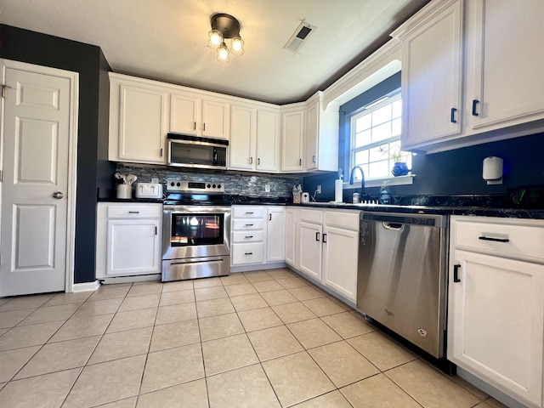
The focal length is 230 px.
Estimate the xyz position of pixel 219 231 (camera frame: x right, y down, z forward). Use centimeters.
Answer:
(-65, 35, 283)

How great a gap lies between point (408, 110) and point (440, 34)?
0.49 meters

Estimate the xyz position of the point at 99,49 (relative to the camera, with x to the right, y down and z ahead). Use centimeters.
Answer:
(-176, -157, 230)

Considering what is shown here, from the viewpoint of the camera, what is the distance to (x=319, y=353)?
1387 millimetres

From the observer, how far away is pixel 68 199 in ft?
7.19

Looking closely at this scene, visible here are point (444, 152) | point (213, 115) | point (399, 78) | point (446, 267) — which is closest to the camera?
point (446, 267)

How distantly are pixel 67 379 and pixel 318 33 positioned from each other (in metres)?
2.96

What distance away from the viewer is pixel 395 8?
1.75m

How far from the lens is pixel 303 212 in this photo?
106 inches

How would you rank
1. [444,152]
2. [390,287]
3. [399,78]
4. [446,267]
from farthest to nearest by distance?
[399,78]
[444,152]
[390,287]
[446,267]

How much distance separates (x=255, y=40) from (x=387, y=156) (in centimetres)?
177

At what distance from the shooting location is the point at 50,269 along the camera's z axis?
84.8 inches

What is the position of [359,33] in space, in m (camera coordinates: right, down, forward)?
(0.79, -1.53, 2.03)

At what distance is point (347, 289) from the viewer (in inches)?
75.8

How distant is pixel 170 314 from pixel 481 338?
1.99 m

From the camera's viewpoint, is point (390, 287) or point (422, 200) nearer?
point (390, 287)

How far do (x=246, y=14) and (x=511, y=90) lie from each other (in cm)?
187

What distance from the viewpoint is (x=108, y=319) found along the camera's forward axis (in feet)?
5.66

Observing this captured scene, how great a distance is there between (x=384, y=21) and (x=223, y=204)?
235 centimetres

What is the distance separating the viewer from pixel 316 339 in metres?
1.53

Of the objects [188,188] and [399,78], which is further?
[188,188]

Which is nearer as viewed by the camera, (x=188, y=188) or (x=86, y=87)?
(x=86, y=87)

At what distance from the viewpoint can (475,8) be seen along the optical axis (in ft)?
4.44
